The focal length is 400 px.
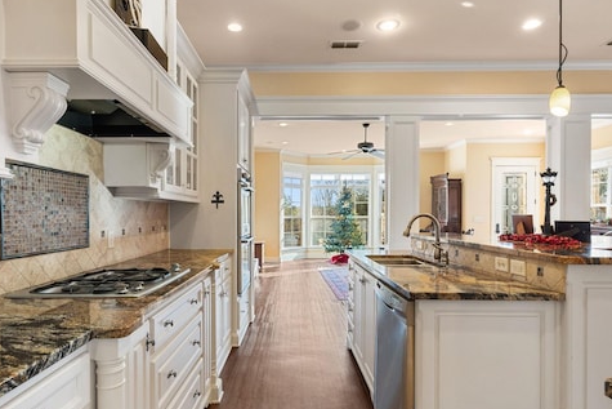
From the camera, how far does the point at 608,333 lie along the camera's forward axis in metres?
1.75

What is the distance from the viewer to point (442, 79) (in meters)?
4.82

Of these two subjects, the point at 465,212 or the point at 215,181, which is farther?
the point at 465,212

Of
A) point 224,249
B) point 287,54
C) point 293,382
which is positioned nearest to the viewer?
point 293,382

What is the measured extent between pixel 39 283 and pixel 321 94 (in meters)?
3.69

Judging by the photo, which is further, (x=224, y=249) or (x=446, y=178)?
(x=446, y=178)

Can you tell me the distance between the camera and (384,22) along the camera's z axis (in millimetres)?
3699

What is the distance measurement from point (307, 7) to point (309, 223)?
301 inches

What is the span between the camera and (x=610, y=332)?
1.75 metres

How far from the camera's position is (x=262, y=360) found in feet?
11.1

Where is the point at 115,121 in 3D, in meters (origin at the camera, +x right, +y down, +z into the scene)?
(-1.04, -0.45, 2.18)

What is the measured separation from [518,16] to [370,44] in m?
1.30

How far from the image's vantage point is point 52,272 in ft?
6.22

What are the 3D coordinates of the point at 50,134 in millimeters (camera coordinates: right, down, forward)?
(-1229, -334, 1910)

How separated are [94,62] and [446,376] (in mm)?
1865

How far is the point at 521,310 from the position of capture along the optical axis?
5.91 ft

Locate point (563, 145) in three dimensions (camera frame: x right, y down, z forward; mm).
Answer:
(2970, -679, 4838)

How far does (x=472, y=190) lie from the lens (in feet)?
29.2

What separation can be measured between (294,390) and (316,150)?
750cm

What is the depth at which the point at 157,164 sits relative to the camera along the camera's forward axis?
247cm

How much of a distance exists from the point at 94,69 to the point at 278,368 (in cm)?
263

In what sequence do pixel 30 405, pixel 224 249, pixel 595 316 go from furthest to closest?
pixel 224 249, pixel 595 316, pixel 30 405
